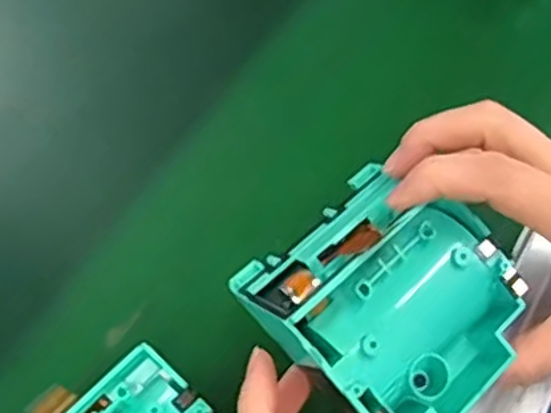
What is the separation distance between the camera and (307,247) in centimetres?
26.1

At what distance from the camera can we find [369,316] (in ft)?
0.79

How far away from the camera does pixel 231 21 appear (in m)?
0.70

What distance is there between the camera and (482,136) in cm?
24.7

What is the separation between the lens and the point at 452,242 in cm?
25.2

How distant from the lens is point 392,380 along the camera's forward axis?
0.782 ft

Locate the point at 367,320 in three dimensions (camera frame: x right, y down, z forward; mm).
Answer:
(30, 37, 240)

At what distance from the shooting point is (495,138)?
24.6 centimetres

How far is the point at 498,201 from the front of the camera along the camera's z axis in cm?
23.5

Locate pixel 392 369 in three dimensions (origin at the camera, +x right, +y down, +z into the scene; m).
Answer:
(0.038, 0.052, 0.239)

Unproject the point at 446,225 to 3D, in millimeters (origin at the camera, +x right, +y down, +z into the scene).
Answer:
(59, 7, 254)

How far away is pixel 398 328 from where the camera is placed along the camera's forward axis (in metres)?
0.24
